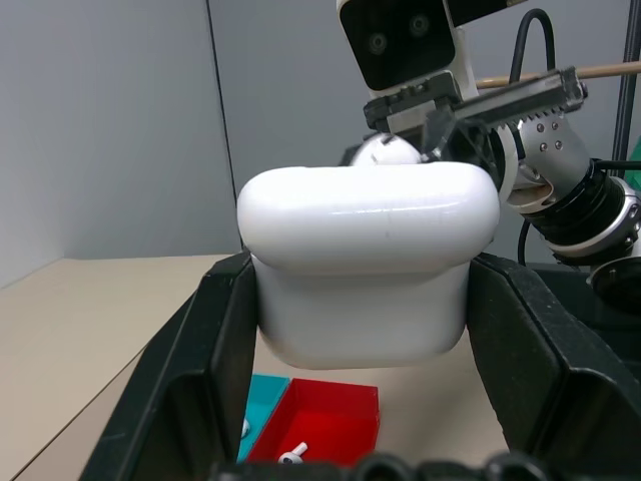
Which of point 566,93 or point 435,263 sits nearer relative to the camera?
point 435,263

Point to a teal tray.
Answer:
[265, 401]

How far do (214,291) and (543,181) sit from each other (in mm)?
252

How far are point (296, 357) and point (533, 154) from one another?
21.9cm

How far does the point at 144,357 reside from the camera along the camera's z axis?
0.211 feet

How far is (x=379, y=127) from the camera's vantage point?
0.16 m

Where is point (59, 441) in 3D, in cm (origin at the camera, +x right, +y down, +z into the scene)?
(-23.3, 17.8, 34.3)

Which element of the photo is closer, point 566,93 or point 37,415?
point 566,93

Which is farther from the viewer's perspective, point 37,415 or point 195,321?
point 37,415

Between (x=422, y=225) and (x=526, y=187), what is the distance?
23.3 cm

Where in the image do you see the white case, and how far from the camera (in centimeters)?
(371, 262), 7.6 centimeters

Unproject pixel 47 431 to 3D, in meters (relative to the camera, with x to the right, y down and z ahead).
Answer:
(-0.254, 0.176, 0.357)

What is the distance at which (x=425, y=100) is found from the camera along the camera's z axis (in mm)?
148

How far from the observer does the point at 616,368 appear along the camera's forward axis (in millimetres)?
59

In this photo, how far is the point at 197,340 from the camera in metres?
0.07

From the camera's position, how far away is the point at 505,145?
17.3 centimetres

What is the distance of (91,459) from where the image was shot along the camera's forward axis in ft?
0.18

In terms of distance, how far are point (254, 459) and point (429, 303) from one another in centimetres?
24.5

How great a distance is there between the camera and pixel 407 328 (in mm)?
90
